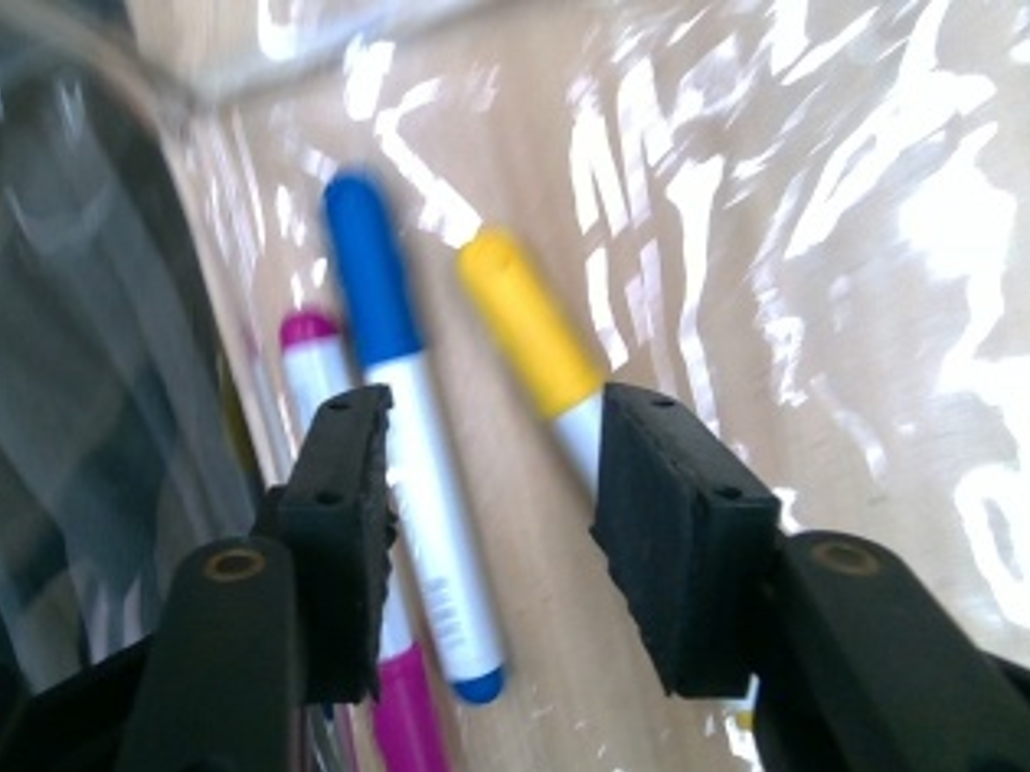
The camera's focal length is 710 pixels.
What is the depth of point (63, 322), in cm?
22.1
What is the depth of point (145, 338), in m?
0.217
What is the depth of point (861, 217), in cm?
16.2
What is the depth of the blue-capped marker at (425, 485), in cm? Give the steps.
Actual size: about 13.3 cm
Edge pixels: (344, 176), (482, 701)
Size in pixels = sqrt((482 - 344)^2 + (701 - 176)^2) = 543 px
Depth = focal length * actual size / size in pixels = 710 * 13.3 / 543 = 17.4 cm
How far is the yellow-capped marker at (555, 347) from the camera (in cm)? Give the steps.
Actual size: about 1.7 cm
Edge pixels: (517, 373), (577, 333)
Size in pixels = sqrt((577 - 517)^2 + (373 - 333)^2) = 72 px
Depth = focal length * actual size / size in pixels = 710 * 1.7 / 72 = 16.8 cm
